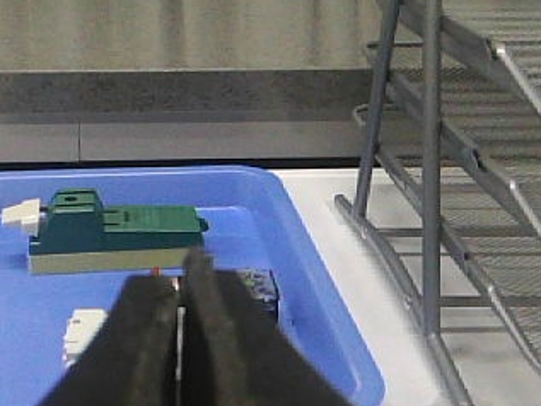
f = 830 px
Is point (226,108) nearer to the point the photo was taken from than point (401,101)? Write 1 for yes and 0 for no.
0
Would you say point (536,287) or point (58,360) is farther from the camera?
Point (536,287)
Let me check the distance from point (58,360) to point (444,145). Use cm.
About 26.0 centimeters
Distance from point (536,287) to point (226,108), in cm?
About 30.6 centimeters
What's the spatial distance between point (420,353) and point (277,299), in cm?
About 8.8 centimeters
